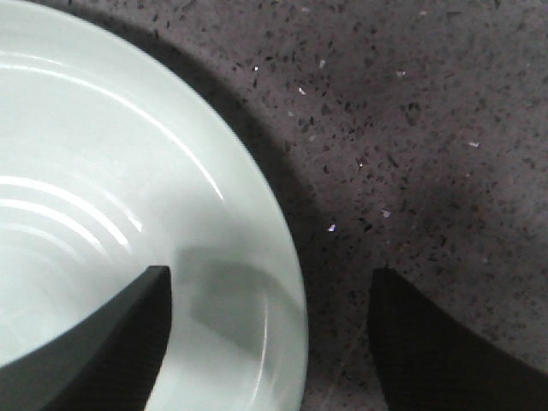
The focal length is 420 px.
Please check if the fingers are aligned to the plate within 4 centimetres.
No
Approach-axis distance from fingertips to the plate, please. Answer in cm.
It's 2.1 centimetres.
